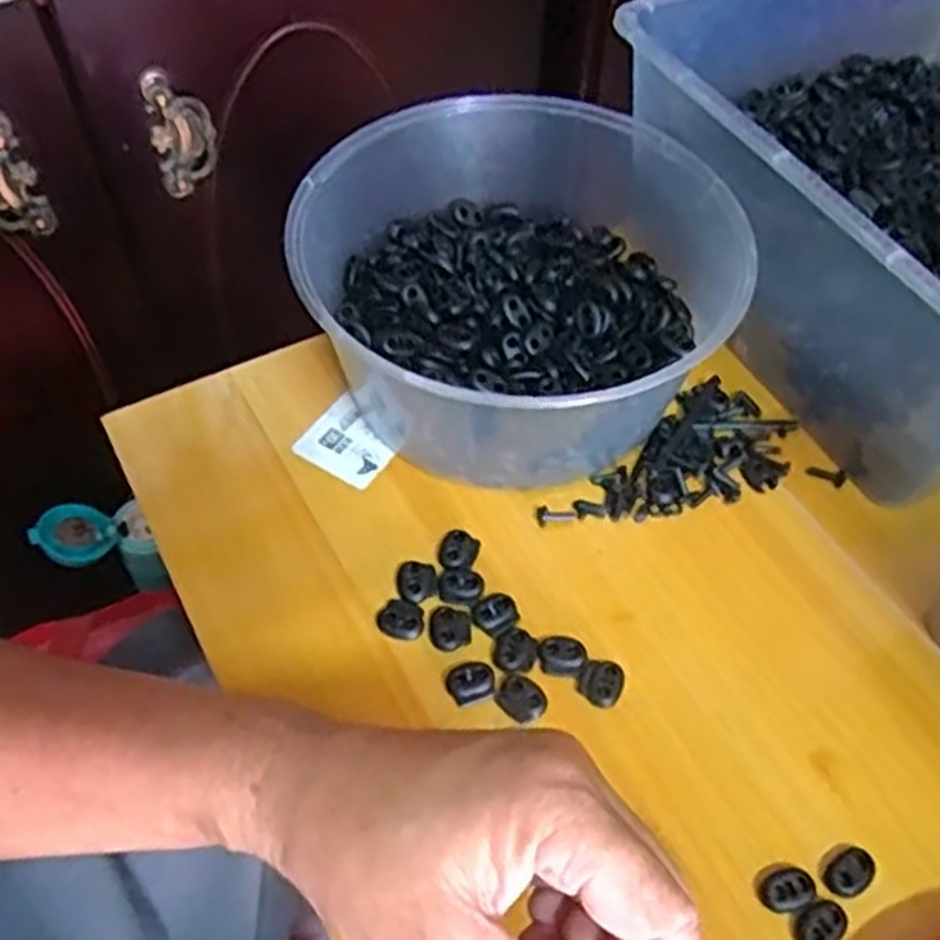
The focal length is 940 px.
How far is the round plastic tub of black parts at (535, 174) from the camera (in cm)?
51.0
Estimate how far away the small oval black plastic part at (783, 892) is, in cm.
37.2
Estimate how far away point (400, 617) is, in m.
0.439
